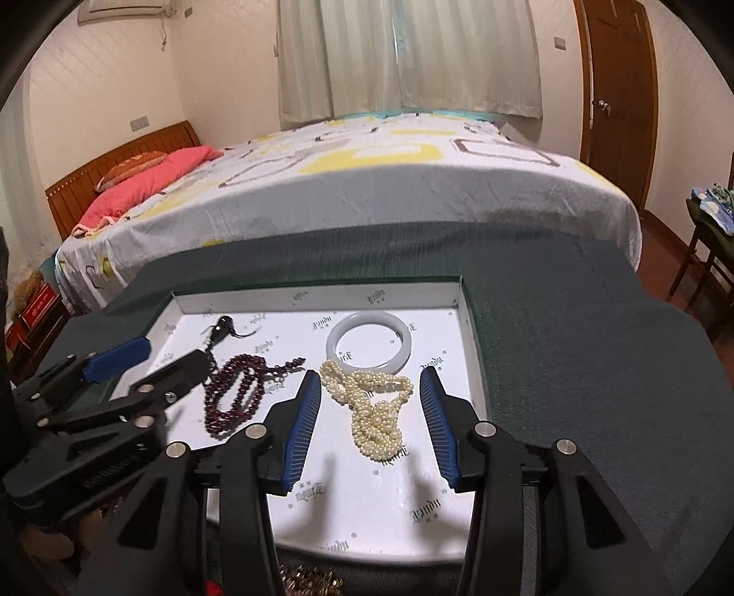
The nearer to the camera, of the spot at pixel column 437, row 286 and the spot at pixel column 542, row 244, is the spot at pixel column 437, row 286.
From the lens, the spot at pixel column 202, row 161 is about 47 in away.
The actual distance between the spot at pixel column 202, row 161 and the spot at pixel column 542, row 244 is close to 64 in.
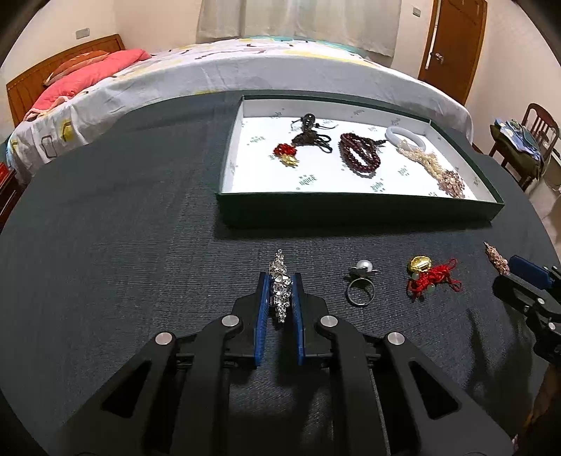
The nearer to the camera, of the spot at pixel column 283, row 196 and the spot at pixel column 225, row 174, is the spot at pixel column 283, row 196.
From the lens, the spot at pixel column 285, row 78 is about 17 in away.
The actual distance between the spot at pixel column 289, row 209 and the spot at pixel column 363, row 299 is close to 3 in.
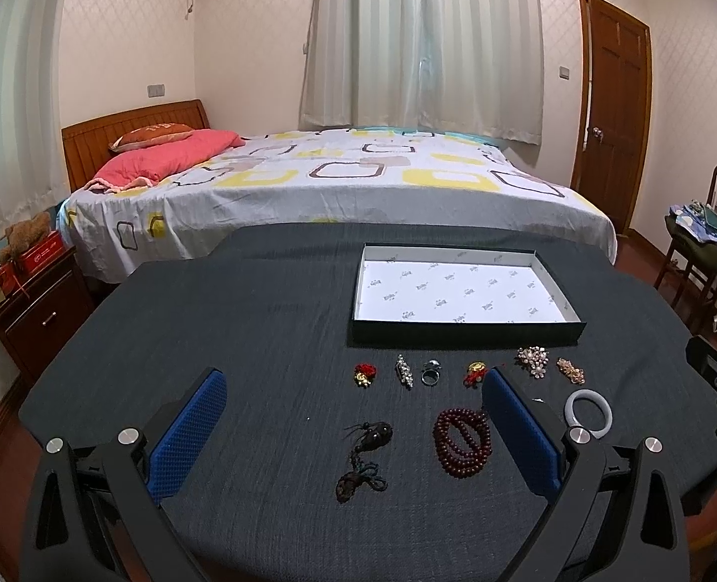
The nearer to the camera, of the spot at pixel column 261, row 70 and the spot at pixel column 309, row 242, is the spot at pixel column 309, row 242.
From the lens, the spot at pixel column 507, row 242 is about 25 in away.
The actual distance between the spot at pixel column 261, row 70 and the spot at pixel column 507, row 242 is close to 81 in.
